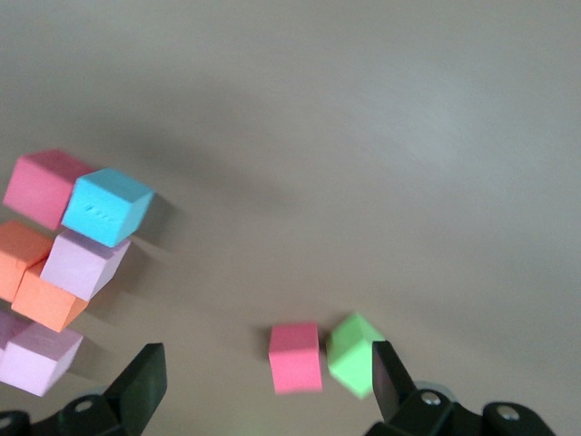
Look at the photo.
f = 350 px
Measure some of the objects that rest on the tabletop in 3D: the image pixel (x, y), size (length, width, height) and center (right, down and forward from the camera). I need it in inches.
blue cube: [106, 205]; [2.6, 2.5, 2.5]; [-7.9, -0.6, 15.7] in
pink cube: [77, 264]; [2.8, 2.6, 2.5]; [-9.3, 1.7, 16.5] in
pink cube: [293, 351]; [2.6, 2.4, 2.3]; [0.3, 7.0, 17.9] in

